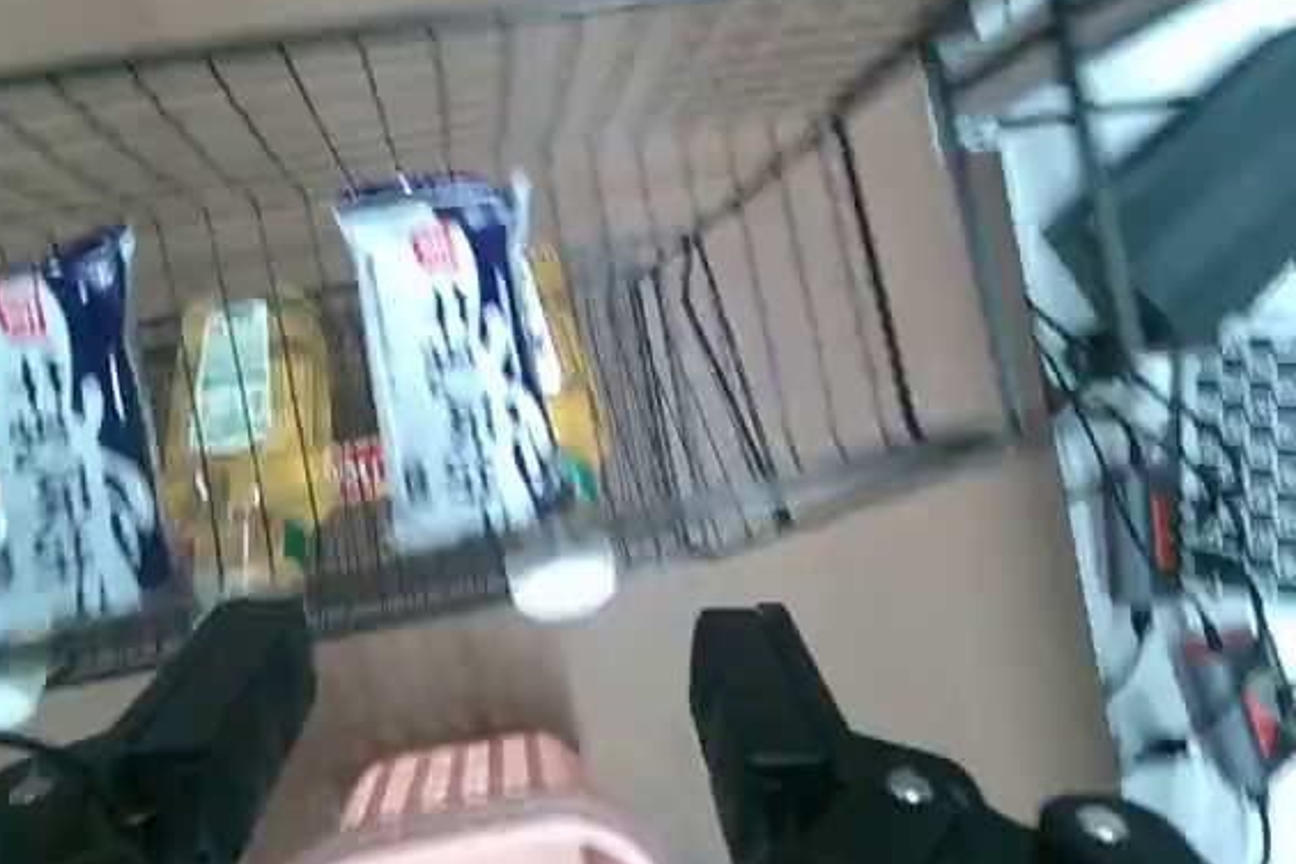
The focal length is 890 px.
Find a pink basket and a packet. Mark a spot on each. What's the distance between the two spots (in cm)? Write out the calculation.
Pink basket: pixel (497, 812), depth ≈ 40.4 cm
Packet: pixel (42, 410), depth ≈ 20.0 cm
Difference across the image ≈ 21.7 cm
Depth difference = 40.4 - 20.0 = 20.4 cm
Distance = sqrt(difference across the image^2 + depth difference^2) = sqrt(21.7^2 + 20.4^2) = 29.8 cm
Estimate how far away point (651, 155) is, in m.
0.607
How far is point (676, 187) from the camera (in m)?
0.607
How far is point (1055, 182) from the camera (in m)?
0.637
